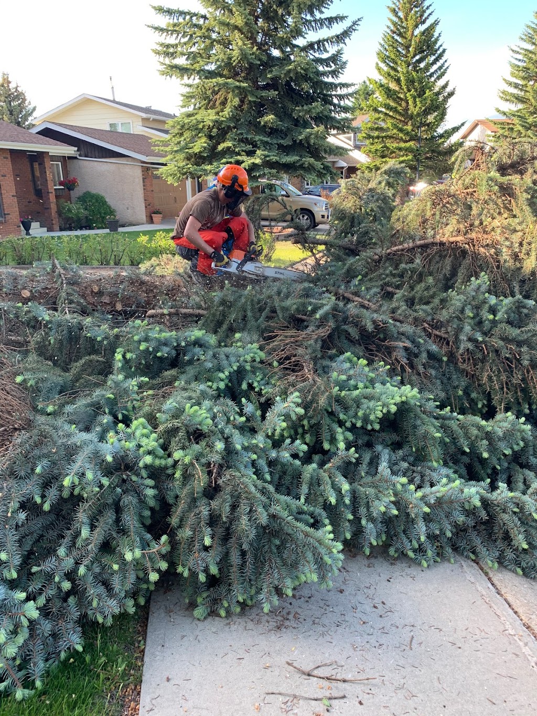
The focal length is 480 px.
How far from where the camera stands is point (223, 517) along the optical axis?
208 centimetres

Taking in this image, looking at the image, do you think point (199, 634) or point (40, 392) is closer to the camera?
point (199, 634)

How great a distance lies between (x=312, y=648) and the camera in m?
2.09

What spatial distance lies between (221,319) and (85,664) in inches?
92.8

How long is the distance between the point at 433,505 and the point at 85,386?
2.13m

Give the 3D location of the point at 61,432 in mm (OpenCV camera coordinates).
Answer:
(-961, 345, 2219)

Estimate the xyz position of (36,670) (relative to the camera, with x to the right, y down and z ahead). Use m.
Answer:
(-0.88, 1.18, 1.81)

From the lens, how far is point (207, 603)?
2242 mm

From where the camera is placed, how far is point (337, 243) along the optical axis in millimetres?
4824

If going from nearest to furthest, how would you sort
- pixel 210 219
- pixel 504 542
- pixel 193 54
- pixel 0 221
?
1. pixel 504 542
2. pixel 210 219
3. pixel 193 54
4. pixel 0 221

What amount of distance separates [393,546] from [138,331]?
1988 mm

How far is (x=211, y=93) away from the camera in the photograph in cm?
1061

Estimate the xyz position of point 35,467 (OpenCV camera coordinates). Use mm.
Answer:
(-1001, 472, 2061)

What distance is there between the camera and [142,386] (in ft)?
9.70

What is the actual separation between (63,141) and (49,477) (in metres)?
22.4

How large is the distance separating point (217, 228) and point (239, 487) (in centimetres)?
367

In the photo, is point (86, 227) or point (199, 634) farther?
point (86, 227)

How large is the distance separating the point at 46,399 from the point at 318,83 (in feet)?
33.1

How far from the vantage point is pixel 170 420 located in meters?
2.36

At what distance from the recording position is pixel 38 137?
1788 cm

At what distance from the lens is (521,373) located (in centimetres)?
333

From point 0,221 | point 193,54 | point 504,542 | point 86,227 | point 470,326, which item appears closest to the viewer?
point 504,542

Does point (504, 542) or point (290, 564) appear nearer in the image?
point (290, 564)
